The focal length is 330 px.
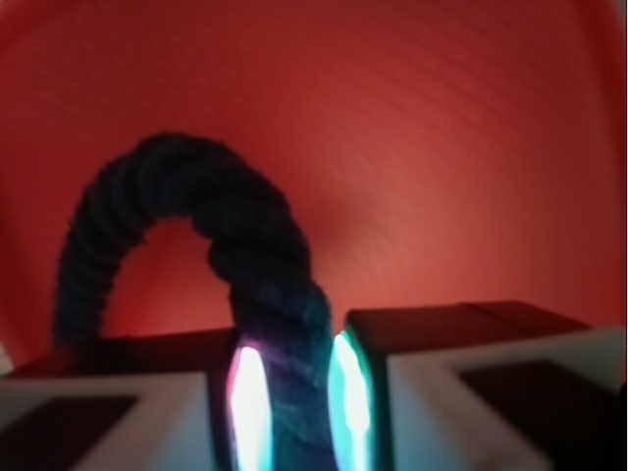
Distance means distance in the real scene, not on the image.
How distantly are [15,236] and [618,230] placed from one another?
26.2 centimetres

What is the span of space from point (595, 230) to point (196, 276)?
0.169 meters

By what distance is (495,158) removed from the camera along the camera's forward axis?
122mm

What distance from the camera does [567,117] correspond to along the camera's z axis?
0.117 meters

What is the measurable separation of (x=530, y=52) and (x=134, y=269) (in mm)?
177

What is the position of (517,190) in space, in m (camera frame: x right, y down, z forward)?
(0.087, -0.020, 0.124)

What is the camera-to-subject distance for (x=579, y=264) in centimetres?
12.9

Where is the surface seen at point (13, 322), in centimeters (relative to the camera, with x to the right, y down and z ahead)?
(-13.1, 3.8, 13.7)

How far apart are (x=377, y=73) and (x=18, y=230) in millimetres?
161

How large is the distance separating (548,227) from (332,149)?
94 mm

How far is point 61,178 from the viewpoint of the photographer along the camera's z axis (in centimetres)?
12.6

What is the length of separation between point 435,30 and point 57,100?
14.8 centimetres

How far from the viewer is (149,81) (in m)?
0.120

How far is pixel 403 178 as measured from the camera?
0.410 feet

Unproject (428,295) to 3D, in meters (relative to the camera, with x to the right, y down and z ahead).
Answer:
(0.054, 0.023, 0.133)

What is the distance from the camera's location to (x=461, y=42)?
4.43 inches

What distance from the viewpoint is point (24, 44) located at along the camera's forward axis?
0.384ft

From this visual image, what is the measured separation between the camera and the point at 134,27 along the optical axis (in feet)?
0.382
